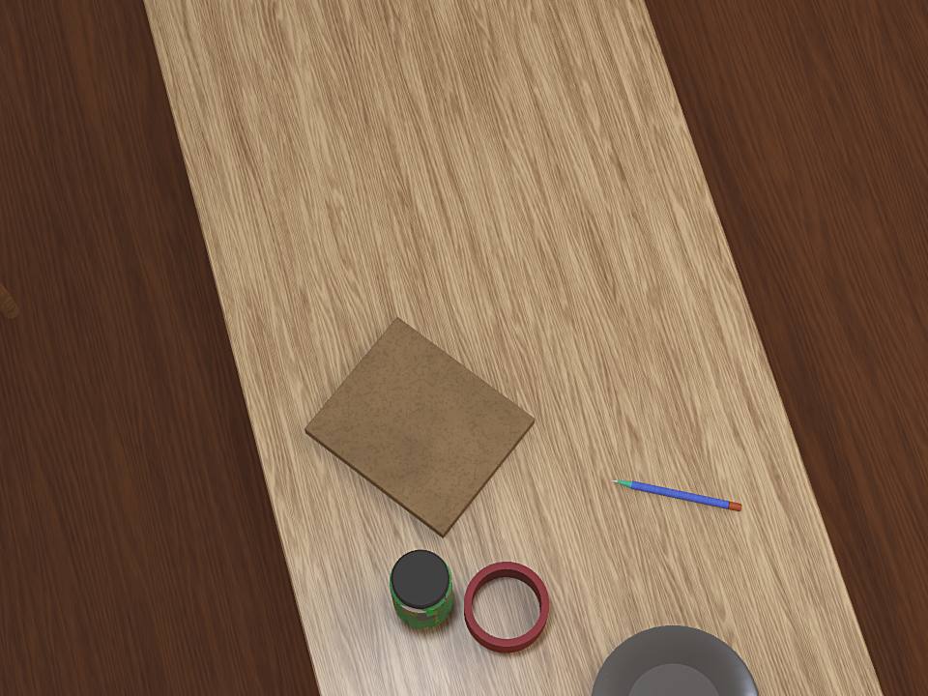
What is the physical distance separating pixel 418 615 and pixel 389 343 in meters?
0.335

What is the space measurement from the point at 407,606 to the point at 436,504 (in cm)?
16.4

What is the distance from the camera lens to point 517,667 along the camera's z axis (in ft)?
6.712

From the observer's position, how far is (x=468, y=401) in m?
2.114

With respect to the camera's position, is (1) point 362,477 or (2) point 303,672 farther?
(2) point 303,672

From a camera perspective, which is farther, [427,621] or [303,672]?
[303,672]

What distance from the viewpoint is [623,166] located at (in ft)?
7.296

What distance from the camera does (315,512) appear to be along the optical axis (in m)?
2.098

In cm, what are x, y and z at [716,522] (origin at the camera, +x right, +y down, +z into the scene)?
(28.4, 19.6, 209.4)

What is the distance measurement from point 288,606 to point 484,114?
1.066 m

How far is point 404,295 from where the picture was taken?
2176mm

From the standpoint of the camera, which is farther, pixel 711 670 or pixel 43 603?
pixel 43 603

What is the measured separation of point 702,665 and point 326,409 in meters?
0.505

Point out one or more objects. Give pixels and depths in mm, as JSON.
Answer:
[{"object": "box", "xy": [420, 426], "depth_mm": 2105}]

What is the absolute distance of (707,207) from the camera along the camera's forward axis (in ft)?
7.244

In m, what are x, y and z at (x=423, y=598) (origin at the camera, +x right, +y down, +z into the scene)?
(-0.042, 0.260, 1.933)

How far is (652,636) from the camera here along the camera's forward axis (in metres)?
2.040

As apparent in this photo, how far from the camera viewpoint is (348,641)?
2.055m
